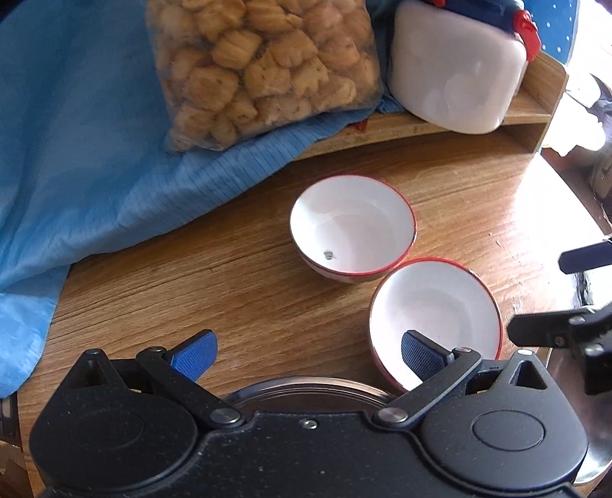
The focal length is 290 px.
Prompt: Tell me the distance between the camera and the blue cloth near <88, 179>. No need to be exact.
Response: 19 cm.

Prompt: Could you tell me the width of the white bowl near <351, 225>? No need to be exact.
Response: 9 cm.

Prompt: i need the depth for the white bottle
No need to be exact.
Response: 14 cm.

